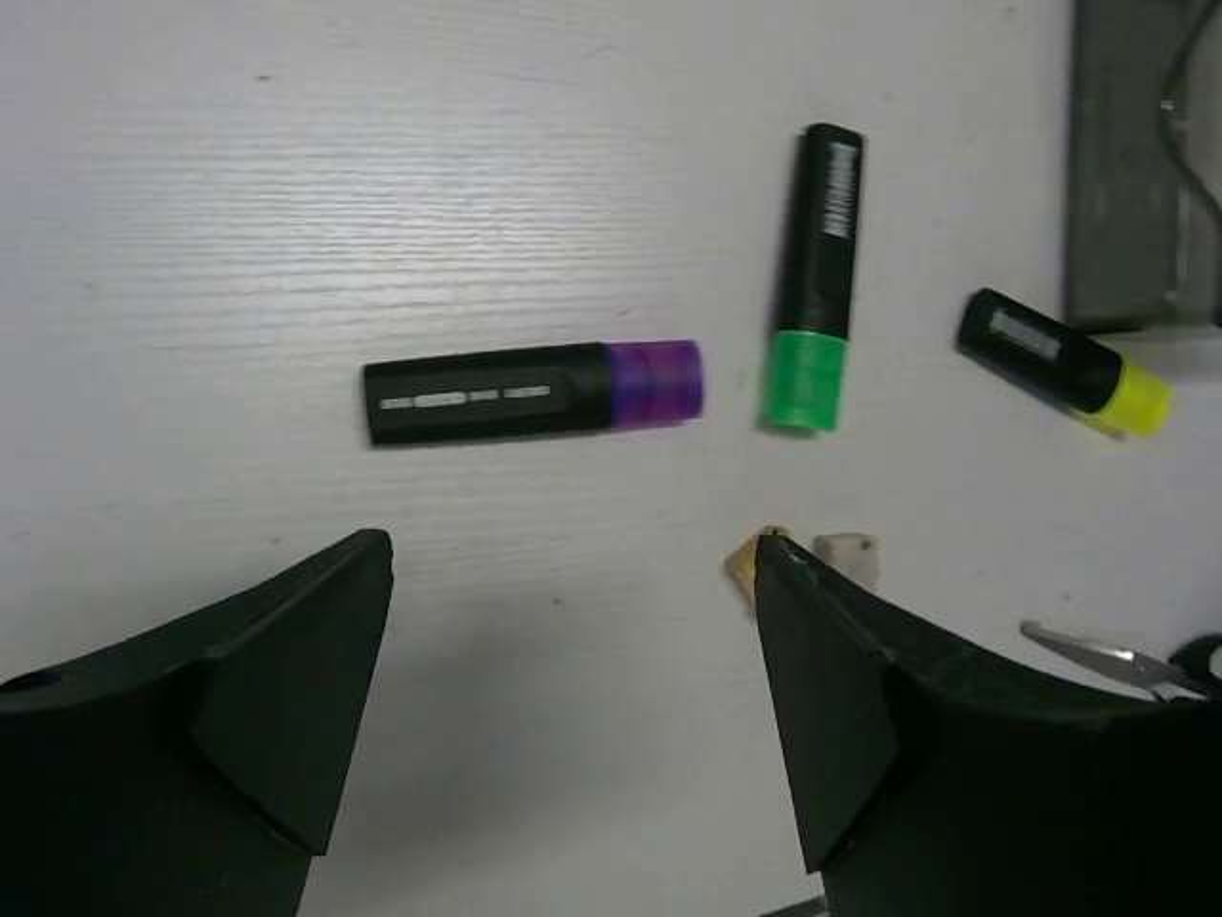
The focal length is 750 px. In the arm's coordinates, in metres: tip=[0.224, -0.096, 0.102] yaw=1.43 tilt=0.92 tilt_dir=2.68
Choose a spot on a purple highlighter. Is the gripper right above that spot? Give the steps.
Purple highlighter: pixel (579, 386)
Where the gripper would land: (471, 512)
Gap right in the picture ≈ 0.029 m
Gap up in the picture ≈ 0.038 m
Picture right, in the arm's axes = (cos(yaw), sin(yaw)) = (cos(1.43), sin(1.43)) = (0.140, 0.990)
Picture up, in the arm's axes = (-sin(yaw), cos(yaw)) = (-0.990, 0.140)
Move = gap right × picture right + gap up × picture up = 0.029 × (0.140, 0.990) + 0.038 × (-0.990, 0.140) = (-0.034, 0.034) m
New position = tip + move = (0.224, -0.096) + (-0.034, 0.034) = (0.190, -0.062) m
Distance to move = √((-0.034)² + 0.034²) = 0.048 m
Lined up (within 0.02 m)? 0.048 ≥ 0.02, so no
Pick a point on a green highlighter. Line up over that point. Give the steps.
Green highlighter: pixel (808, 358)
Where the gripper would land: (471, 512)
Gap right in the picture ≈ 0.110 m
Gap up in the picture ≈ 0.050 m
Picture right, in the arm's axes = (cos(yaw), sin(yaw)) = (cos(1.43), sin(1.43)) = (0.140, 0.990)
Picture up, in the arm's axes = (-sin(yaw), cos(yaw)) = (-0.990, 0.140)
Move = gap right × picture right + gap up × picture up = 0.110 × (0.140, 0.990) + 0.050 × (-0.990, 0.140) = (-0.034, 0.116) m
New position = tip + move = (0.224, -0.096) + (-0.034, 0.116) = (0.190, 0.020) m
Distance to move = √((-0.034)² + 0.116²) = 0.121 m
Lined up to begin with (within 0.02 m)? 0.121 ≥ 0.02, so no
